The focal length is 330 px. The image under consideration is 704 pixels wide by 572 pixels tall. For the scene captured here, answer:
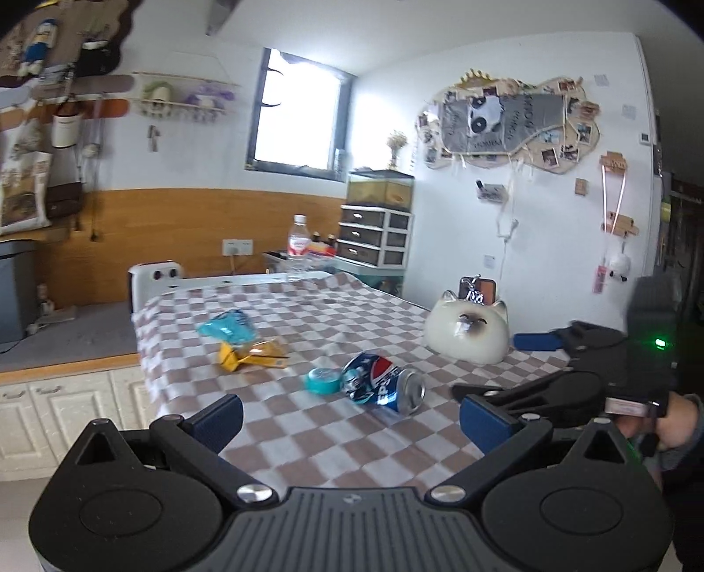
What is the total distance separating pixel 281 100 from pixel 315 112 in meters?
0.25

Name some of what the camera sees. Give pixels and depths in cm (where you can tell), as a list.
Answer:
- yellow wrapper (251, 352): 46.0 cm
- crushed blue Pepsi can (384, 384): 39.0 cm
- white cat-shaped ornament (467, 330): 56.5 cm
- teal wrapper (227, 328): 47.5 cm
- teal round lid (324, 381): 43.1 cm
- water bottle (298, 247)

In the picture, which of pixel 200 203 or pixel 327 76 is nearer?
pixel 200 203

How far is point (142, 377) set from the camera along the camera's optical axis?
3.191ft

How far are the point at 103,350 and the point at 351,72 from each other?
2067mm

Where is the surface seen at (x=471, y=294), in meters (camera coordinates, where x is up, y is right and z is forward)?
(0.053, 0.225, 0.591)

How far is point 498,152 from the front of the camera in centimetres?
113.3

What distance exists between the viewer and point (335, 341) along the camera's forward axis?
0.60m

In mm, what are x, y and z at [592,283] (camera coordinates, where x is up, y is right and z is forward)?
(139, 860, 943)

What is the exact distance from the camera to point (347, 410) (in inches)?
15.58

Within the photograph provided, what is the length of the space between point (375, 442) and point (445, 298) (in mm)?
356

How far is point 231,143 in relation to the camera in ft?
4.68

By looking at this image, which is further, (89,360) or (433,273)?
(433,273)

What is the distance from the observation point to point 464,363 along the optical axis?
56.3 cm

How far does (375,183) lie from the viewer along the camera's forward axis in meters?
1.48

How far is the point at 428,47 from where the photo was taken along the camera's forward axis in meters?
1.23

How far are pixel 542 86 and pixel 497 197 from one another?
54.8cm

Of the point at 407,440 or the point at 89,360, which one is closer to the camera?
the point at 407,440
